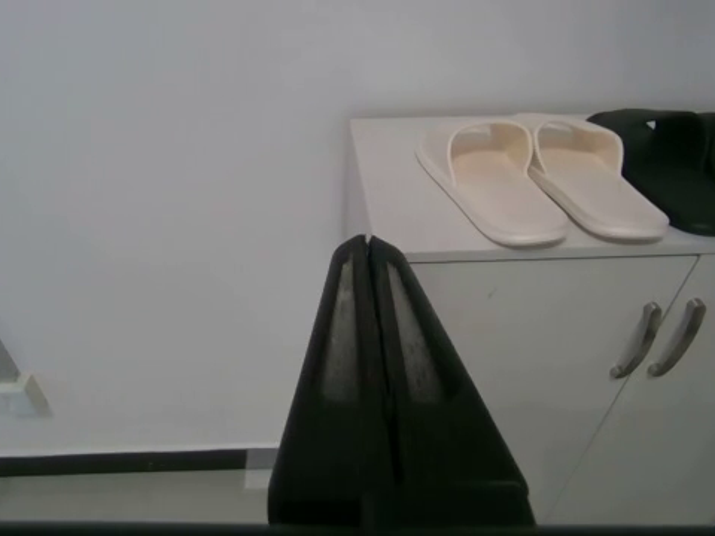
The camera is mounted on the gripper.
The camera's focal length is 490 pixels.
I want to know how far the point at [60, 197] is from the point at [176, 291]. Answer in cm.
Measured in 3D, the distance from the point at [60, 197] to the point at [176, 291] is 17.5 centimeters.
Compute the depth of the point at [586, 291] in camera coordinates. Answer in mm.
The camera is separated from the point at [586, 291] by 355 millimeters.
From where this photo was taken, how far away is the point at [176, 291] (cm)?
The point at [176, 291] sits 62.2 centimeters from the camera.
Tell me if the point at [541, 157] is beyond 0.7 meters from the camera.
No
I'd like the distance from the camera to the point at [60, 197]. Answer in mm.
The camera sees the point at [60, 197] at a depth of 527 millimeters.
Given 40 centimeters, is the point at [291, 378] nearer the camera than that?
No
